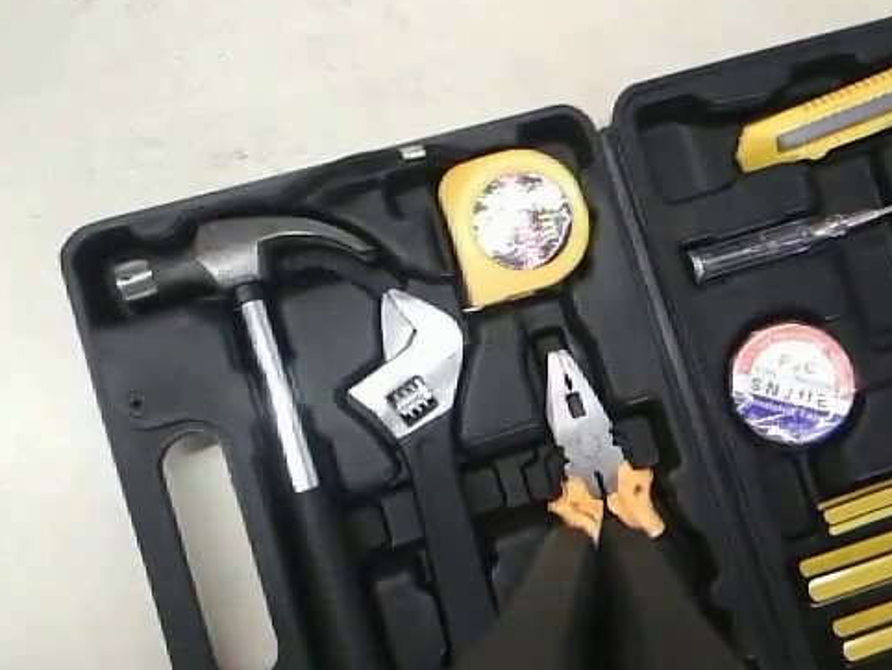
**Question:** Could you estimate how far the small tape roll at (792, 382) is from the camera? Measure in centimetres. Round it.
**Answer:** 37cm

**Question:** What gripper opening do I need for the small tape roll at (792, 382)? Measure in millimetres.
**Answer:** 51mm

